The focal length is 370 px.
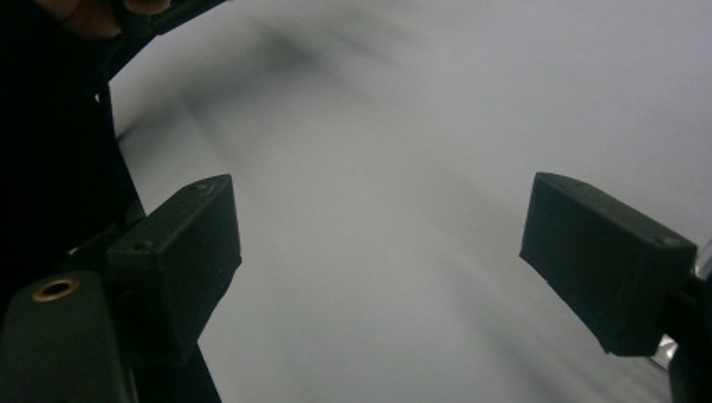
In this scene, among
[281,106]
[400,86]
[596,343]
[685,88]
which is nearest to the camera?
[596,343]

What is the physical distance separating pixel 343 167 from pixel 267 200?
59 mm

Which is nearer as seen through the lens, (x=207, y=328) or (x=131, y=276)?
(x=131, y=276)

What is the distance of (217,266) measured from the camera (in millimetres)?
87

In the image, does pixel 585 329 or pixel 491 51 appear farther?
pixel 491 51

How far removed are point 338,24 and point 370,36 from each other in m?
0.046

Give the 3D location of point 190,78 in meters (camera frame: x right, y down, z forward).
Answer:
(-0.180, -0.137, 0.399)

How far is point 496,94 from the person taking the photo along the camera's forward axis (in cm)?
20.5

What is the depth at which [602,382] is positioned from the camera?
0.416ft

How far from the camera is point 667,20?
180 mm

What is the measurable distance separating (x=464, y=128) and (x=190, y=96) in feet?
0.983

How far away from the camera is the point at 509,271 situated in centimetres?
15.8

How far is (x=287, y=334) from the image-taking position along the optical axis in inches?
7.59

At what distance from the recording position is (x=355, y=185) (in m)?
0.221

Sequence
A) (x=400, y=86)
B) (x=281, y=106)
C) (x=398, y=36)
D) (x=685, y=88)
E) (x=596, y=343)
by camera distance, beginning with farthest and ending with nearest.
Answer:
(x=281, y=106), (x=398, y=36), (x=400, y=86), (x=685, y=88), (x=596, y=343)

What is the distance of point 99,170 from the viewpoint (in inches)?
15.10

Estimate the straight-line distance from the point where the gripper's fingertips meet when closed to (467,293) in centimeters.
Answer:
7.2

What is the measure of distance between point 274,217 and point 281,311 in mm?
64

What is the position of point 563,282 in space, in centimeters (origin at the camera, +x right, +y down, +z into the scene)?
(5.1, 2.0, 8.9)

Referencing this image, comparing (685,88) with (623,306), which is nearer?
(623,306)

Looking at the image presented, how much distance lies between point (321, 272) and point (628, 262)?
153 mm

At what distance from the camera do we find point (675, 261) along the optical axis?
0.065 metres

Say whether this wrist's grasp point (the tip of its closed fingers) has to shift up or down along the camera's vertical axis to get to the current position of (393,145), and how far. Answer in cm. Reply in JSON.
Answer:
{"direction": "up", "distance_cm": 4.3}

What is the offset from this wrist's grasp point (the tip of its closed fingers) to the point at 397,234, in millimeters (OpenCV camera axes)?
(13, 8, 80)

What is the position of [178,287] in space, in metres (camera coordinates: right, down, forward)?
(-0.035, 0.017, 0.071)

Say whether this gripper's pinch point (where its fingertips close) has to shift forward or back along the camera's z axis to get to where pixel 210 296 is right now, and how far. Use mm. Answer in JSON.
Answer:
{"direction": "back", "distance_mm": 28}
